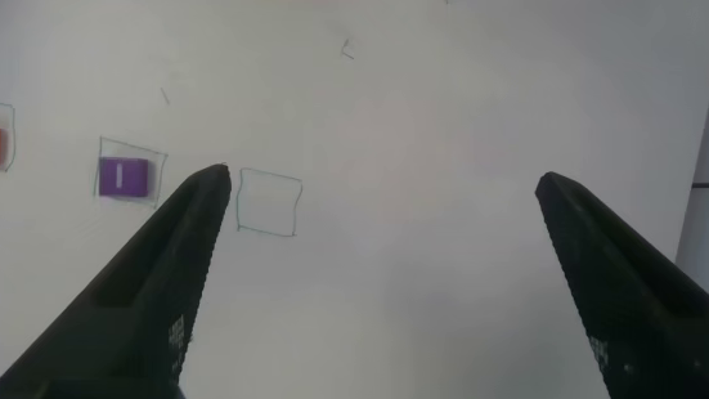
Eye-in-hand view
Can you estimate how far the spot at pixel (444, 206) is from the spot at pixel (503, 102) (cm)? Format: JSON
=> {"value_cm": 10.1}
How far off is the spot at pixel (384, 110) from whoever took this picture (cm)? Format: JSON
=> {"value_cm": 34.3}
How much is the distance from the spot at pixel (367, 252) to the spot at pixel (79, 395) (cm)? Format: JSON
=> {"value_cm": 28.9}
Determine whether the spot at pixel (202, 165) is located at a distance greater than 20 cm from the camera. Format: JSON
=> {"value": true}
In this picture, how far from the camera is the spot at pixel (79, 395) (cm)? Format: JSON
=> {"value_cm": 6.4}
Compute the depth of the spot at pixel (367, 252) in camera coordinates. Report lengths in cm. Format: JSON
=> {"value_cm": 34.7}
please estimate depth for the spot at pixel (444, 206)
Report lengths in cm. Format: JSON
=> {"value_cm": 35.1}
